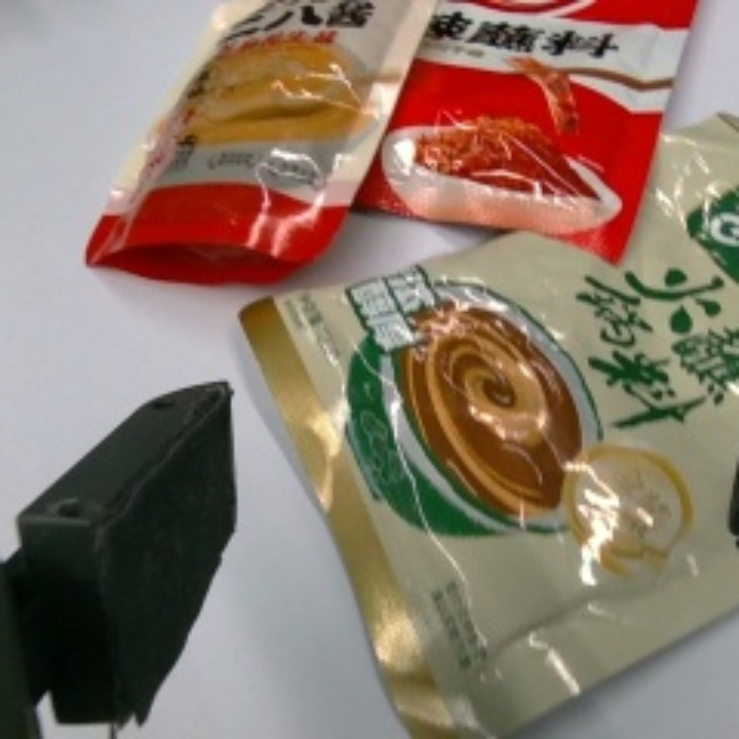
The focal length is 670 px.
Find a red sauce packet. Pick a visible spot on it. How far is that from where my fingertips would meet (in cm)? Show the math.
Where the fingertips would meet: pixel (471, 408), depth ≈ 11.2 cm
Red sauce packet: pixel (515, 152), depth ≈ 20.3 cm
Ahead = object depth − fingertip depth = 20.3 − 11.2 = 9.1 cm
Right of the fingertips ≈ 2.1 cm
Down from the fingertips ≈ -7.3 cm
Distance = √(ahead² + right² + down²) = √(9.1² + 2.1² + (-7.3)²) = 11.9 cm
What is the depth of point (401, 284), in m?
0.174
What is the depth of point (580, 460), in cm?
15.0
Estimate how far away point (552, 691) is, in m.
0.130
